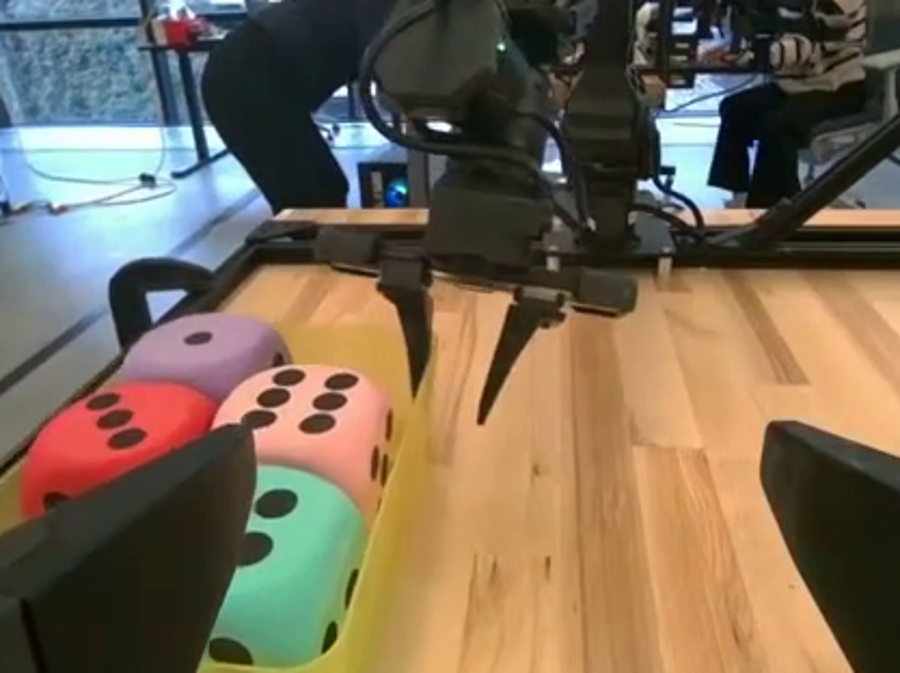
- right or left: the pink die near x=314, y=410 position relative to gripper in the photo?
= left
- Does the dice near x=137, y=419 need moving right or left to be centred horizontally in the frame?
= right
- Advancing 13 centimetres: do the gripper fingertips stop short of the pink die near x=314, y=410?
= Yes.
